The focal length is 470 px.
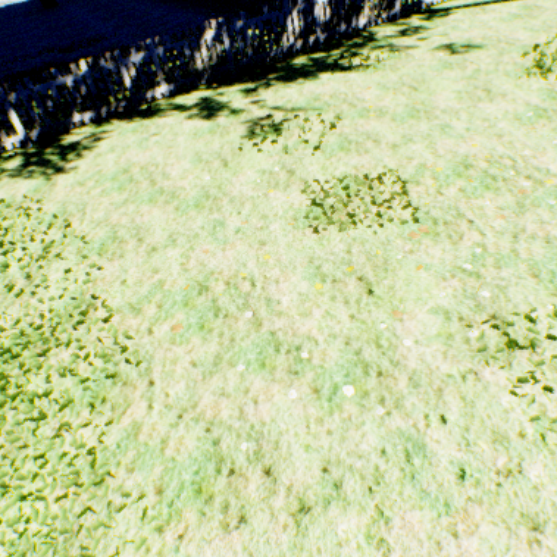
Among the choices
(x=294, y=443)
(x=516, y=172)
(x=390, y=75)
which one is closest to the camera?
(x=294, y=443)

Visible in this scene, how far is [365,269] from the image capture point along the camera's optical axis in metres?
5.24

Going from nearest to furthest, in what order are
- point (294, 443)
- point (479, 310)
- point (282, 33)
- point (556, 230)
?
point (294, 443)
point (479, 310)
point (556, 230)
point (282, 33)

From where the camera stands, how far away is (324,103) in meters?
9.21

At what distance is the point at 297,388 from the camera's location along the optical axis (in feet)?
13.7

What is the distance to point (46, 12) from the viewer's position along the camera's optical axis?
28323 mm

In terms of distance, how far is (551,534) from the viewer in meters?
2.99

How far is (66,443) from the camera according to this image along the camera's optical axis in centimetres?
417

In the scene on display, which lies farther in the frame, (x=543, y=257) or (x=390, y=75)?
(x=390, y=75)

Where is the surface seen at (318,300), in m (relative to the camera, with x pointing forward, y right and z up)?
(4.99, 0.42, -0.23)

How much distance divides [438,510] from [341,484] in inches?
26.7

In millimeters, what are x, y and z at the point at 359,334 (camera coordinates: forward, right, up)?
(4531, 778, -537)

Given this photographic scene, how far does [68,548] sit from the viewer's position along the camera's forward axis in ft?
11.3

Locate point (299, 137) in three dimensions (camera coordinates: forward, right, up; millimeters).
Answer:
(8200, 359, 2464)

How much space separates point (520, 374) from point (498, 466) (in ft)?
2.89

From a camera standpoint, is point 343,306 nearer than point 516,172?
Yes

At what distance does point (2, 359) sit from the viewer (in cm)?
513

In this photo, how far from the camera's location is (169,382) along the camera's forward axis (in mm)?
4488

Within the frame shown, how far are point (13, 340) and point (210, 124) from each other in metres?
5.86

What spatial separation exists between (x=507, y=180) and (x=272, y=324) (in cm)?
370

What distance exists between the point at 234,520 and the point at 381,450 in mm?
1204

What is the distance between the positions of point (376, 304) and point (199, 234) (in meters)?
2.77

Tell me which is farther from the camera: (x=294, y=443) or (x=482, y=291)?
(x=482, y=291)
